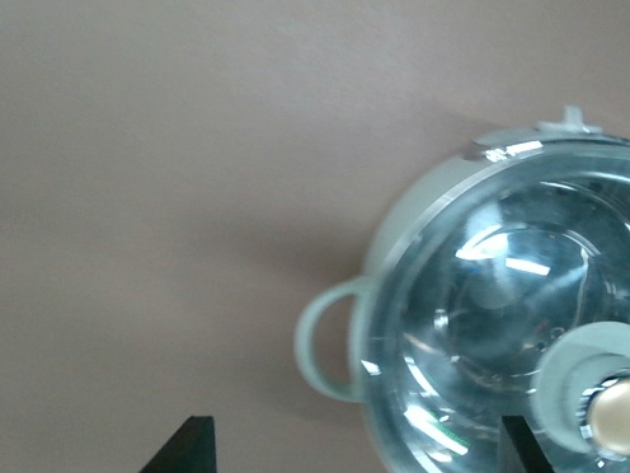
lateral correction for the lid = right
the lid distance along gripper axis = 51mm
